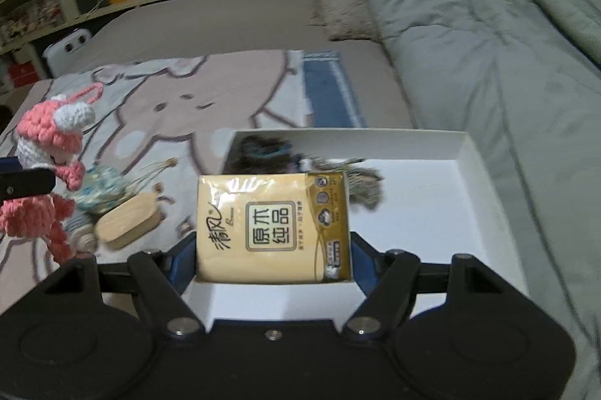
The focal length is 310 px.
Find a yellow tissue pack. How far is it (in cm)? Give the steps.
Location: (261, 228)
Opposite edges: (196, 231), (348, 226)
Size in pixels = sqrt((348 - 196)^2 + (231 - 226)^2) = 152 px
Actual size: about 6.4 cm
Depth = focal length * actual size / size in pixels = 310 * 6.4 / 152 = 13.1 cm
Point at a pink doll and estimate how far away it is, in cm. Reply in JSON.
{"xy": [49, 130], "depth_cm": 15.5}
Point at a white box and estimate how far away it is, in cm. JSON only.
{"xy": [440, 207], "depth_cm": 34.1}
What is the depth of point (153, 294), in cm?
6.6
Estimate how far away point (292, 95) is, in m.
0.500
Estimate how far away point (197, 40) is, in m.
0.732
